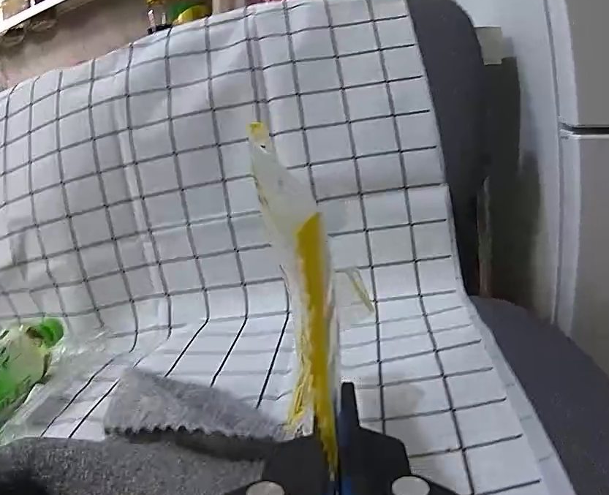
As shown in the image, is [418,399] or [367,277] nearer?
[418,399]

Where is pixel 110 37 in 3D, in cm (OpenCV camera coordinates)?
(-44.2, -48.7, 88.2)

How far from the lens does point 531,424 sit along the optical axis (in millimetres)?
238

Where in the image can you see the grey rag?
(153, 447)

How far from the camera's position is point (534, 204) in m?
0.56

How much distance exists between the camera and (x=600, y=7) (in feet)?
1.19

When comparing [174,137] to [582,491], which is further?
[174,137]

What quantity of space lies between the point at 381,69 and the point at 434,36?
0.07 meters

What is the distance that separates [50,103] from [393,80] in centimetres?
39.9

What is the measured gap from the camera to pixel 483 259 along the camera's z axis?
0.62 meters

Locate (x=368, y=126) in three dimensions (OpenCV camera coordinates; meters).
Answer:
(0.066, -0.127, 0.455)

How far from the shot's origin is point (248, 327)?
0.47 meters

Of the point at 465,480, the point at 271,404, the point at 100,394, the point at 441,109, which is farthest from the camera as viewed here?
the point at 441,109

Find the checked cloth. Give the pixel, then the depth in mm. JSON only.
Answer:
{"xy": [197, 183], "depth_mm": 475}

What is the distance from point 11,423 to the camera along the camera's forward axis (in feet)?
1.04

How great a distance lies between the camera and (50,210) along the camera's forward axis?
468 mm

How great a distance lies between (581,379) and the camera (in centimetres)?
26.8

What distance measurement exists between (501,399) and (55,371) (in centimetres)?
43.5

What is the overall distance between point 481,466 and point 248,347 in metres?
0.25
